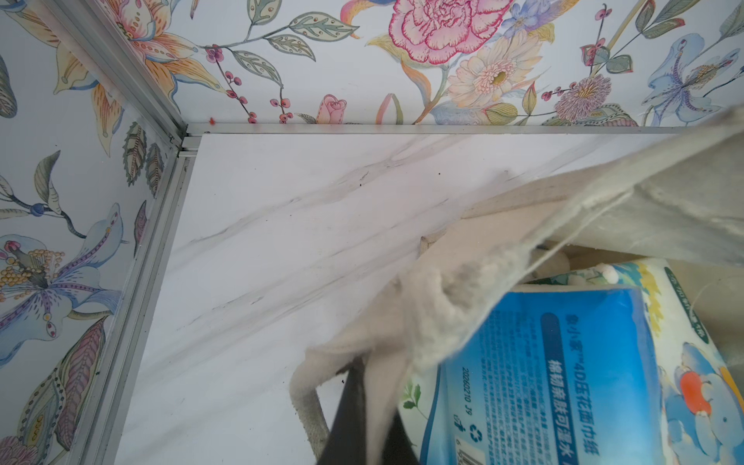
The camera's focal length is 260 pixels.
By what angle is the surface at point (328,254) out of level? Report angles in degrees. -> 0 deg
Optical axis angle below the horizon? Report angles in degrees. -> 66 deg
